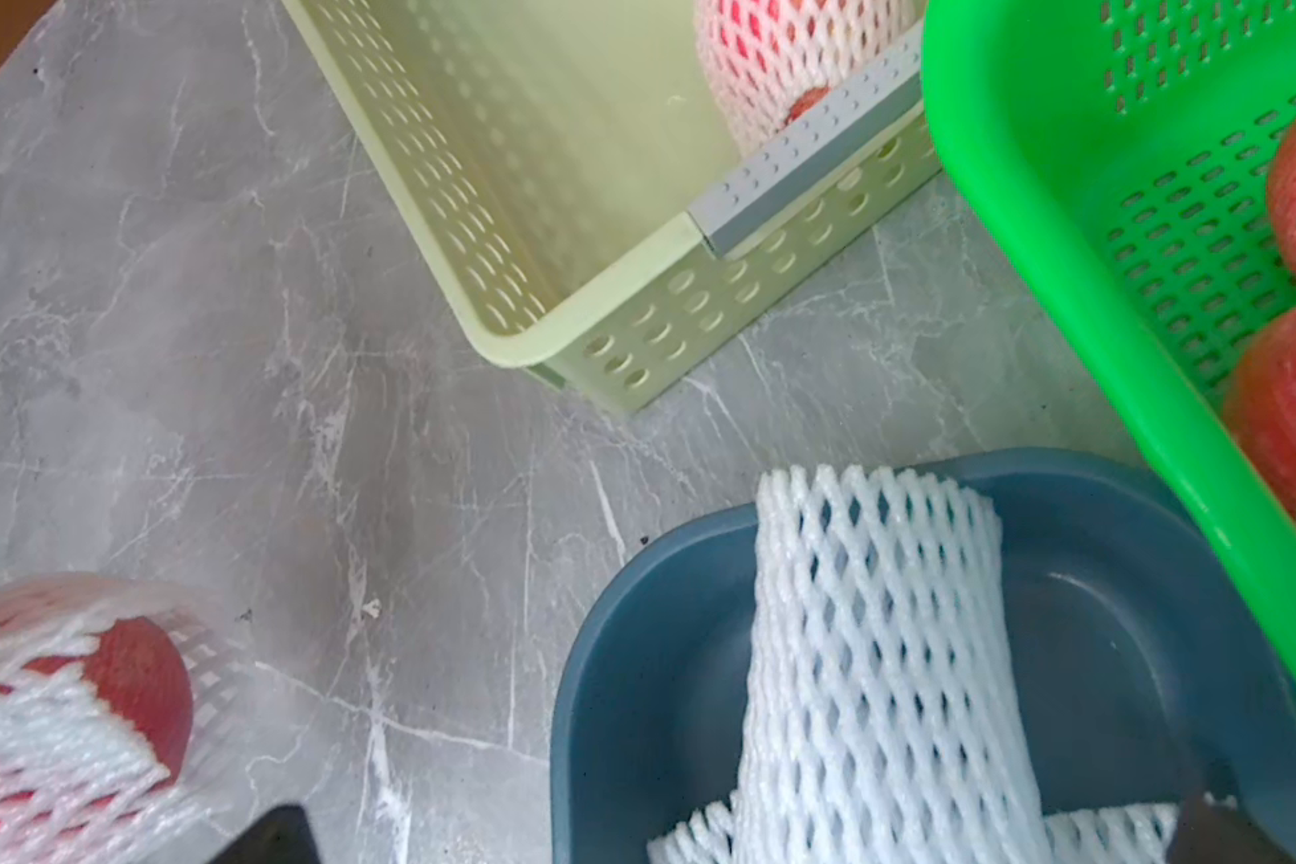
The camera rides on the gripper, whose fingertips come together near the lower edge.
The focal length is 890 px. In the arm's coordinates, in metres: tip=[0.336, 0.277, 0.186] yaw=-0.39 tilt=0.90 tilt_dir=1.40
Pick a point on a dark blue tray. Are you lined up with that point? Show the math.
Dark blue tray: pixel (1160, 700)
Spot straight below the gripper: (881, 811)
Gap right in the image ≈ 0.065 m
Gap up in the image ≈ 0.023 m
Image right, in the arm's axes = (cos(yaw), sin(yaw)) = (cos(-0.39), sin(-0.39)) = (0.925, -0.380)
Image up, in the arm's axes = (-sin(yaw), cos(yaw)) = (0.380, 0.925)
Move = gap right × image right + gap up × image up = 0.065 × (0.925, -0.380) + 0.023 × (0.380, 0.925) = (0.069, -0.003) m
Goal = tip + move = (0.336, 0.277) + (0.069, -0.003) = (0.405, 0.274) m
Length of the move = √(0.069² + (-0.003)²) = 0.069 m
Lined up (within 0.02 m)? 0.069 ≥ 0.02, so no
